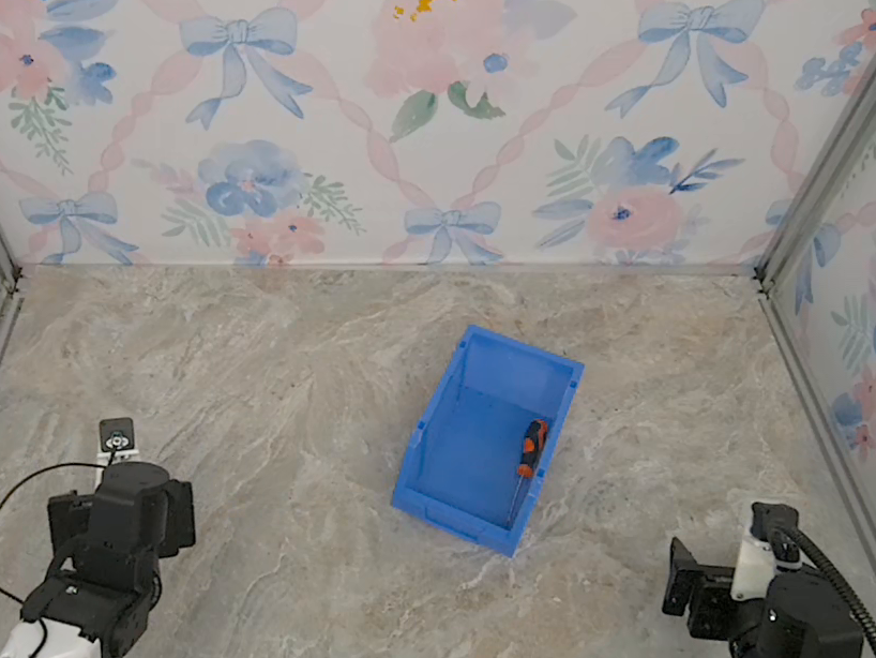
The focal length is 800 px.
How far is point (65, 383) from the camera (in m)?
1.097
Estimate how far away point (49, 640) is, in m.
0.573
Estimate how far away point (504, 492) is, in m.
0.978
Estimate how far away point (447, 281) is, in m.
1.217
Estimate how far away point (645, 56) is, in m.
0.989
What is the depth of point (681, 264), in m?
1.253
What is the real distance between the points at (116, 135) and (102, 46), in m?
0.128
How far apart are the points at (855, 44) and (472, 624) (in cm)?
83.4
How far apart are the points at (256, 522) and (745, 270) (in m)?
0.861
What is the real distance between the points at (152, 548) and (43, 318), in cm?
60.5
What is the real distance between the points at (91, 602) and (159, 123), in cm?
67.3
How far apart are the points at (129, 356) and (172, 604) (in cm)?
37.6
